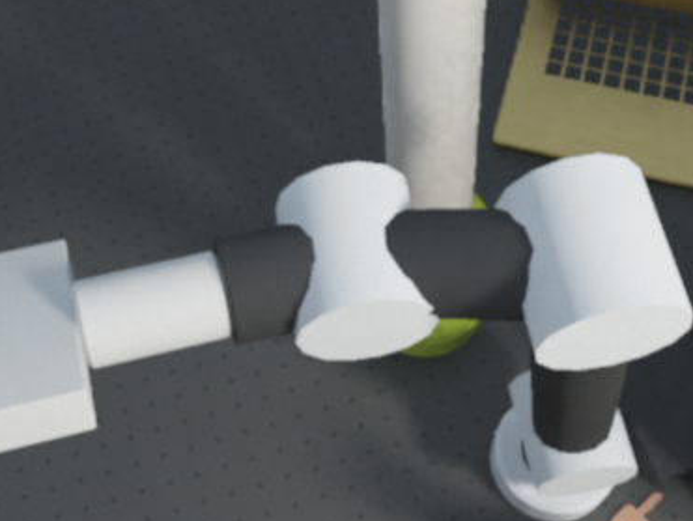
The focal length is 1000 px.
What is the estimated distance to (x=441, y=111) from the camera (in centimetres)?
61.6

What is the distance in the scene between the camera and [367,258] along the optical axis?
49.0 centimetres

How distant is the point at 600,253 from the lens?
45.4 cm

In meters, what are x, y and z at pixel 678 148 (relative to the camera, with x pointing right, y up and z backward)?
(0.311, 0.105, -0.952)

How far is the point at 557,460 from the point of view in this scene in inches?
27.87

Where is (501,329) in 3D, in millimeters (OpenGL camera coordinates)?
(135, -60, -883)

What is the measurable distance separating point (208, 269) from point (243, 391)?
1.246 feet

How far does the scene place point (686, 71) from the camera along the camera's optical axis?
0.992m

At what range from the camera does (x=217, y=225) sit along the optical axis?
36.71 inches

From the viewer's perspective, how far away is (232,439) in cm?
83.9

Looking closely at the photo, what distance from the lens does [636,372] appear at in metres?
0.839

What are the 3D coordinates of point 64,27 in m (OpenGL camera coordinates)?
(-0.300, 0.249, -1.043)

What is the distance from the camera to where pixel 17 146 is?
0.975 m
